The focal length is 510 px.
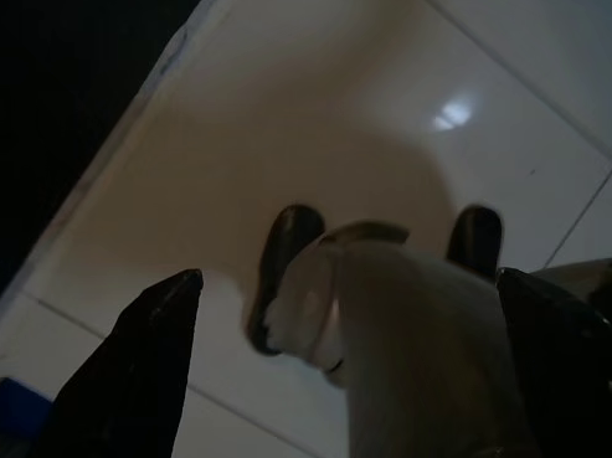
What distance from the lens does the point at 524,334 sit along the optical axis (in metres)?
0.10

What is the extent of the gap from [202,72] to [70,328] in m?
0.33

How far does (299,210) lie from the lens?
0.59 metres

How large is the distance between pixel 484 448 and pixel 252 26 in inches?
21.98

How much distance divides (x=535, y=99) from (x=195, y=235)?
18.02 inches

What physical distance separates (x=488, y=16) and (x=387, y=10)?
0.12m

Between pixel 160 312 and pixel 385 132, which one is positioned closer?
pixel 160 312

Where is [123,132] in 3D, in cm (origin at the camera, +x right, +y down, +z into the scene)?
(-20.4, -10.9, 57.4)

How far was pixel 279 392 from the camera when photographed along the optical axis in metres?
0.64

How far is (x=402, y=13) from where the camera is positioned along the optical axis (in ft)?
2.00

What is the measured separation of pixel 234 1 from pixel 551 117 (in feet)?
1.37

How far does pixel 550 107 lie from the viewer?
0.64m

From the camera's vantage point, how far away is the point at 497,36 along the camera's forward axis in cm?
61.8

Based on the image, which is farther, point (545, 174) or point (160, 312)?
point (545, 174)

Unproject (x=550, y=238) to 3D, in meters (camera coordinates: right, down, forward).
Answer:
(0.321, 0.013, 0.650)

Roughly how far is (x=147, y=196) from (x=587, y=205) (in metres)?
0.56

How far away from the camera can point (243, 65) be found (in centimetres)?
58.2

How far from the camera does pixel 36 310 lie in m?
0.59

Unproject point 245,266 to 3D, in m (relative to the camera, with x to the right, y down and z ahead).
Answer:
(-0.072, 0.044, 0.603)

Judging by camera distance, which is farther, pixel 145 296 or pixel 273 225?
pixel 273 225

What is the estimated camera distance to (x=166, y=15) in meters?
0.58
